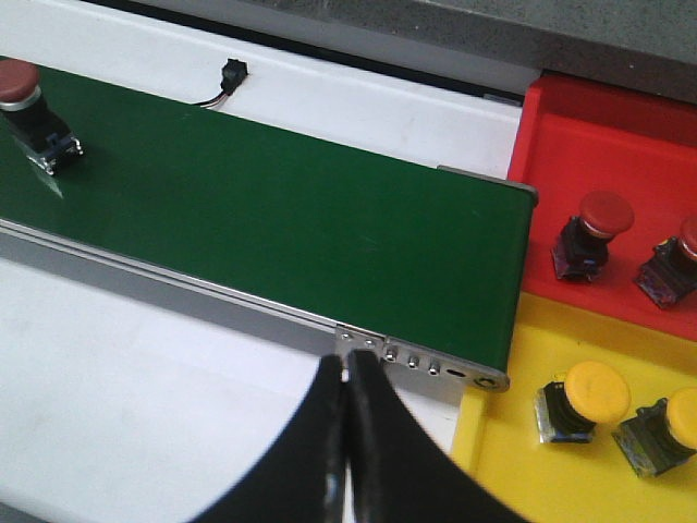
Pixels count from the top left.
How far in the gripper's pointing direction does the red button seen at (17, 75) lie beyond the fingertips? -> Approximately 27.4 cm
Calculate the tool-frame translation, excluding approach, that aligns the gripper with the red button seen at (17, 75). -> 22.1 cm left and 5.3 cm up
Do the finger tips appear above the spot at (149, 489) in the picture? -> Yes
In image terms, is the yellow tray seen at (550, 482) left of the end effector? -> No
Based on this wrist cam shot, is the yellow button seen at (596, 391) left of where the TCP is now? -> No
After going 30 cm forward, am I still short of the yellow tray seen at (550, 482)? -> No
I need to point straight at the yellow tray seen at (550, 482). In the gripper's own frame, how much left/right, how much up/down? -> 13.0 cm right and 19.6 cm down
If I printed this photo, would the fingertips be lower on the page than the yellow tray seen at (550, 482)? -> No
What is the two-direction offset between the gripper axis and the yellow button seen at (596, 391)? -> 14.2 cm right and 11.7 cm down
